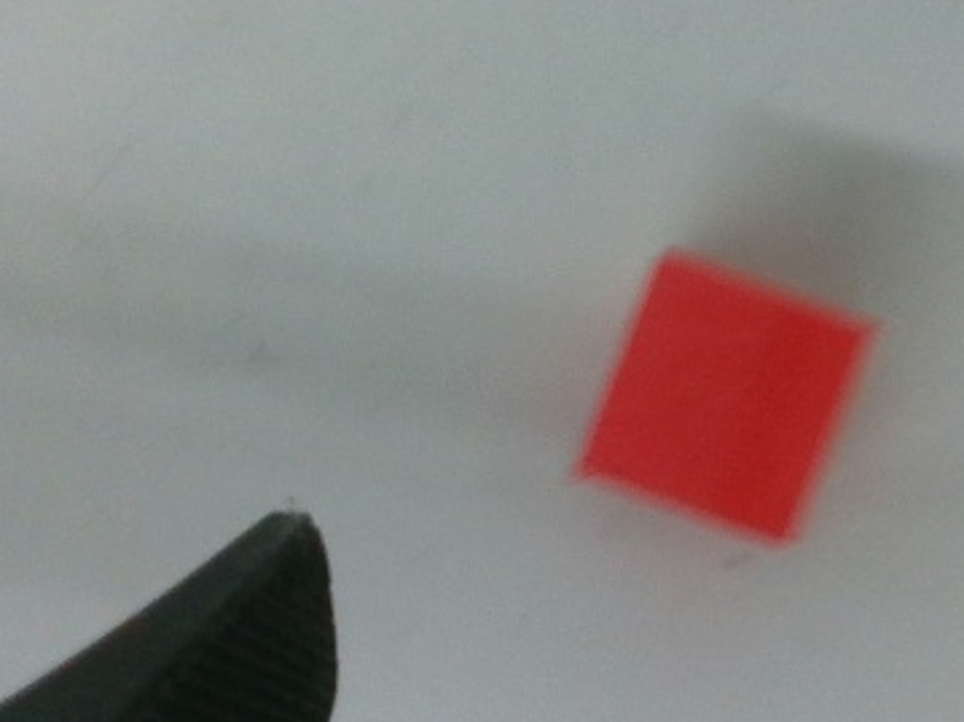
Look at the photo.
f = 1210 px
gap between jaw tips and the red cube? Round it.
4 in.
